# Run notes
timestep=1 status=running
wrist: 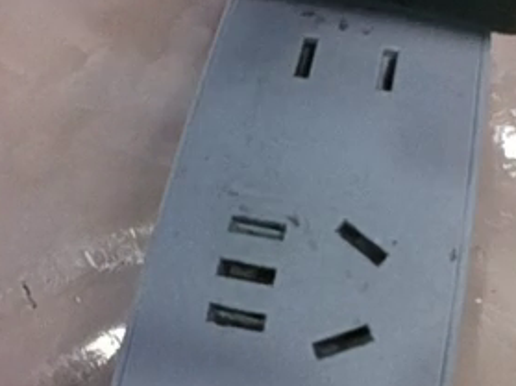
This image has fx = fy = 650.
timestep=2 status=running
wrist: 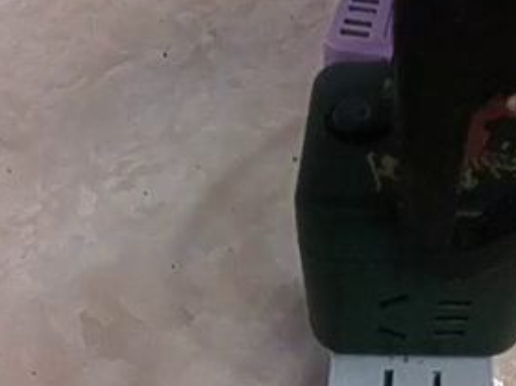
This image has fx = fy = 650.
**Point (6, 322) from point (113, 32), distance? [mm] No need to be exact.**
I'd say 189 millimetres.

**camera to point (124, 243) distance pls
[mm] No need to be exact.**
It's roughly 240 millimetres from the lens.

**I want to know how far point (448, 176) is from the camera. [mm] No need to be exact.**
Estimated at 101 millimetres.

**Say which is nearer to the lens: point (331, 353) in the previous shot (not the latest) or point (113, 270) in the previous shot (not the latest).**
Point (331, 353) in the previous shot (not the latest) sits closer.

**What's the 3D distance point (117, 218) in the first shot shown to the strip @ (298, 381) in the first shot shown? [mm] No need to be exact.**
Roughly 56 millimetres.

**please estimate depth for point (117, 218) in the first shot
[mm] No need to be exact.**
Looks like 124 millimetres.

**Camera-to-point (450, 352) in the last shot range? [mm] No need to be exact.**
Somewhere near 161 millimetres.

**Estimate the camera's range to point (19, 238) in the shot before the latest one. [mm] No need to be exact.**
Point (19, 238) in the shot before the latest one sits about 126 millimetres away.

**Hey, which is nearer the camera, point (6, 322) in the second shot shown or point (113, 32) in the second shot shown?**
The nearer one is point (6, 322) in the second shot shown.

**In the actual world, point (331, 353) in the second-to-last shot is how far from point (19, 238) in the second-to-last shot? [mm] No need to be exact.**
Estimated: 73 millimetres.

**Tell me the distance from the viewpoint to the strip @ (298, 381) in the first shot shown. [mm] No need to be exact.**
The camera is 82 millimetres from the strip @ (298, 381) in the first shot shown.

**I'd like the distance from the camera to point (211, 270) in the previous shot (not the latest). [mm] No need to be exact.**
The camera is 88 millimetres from point (211, 270) in the previous shot (not the latest).

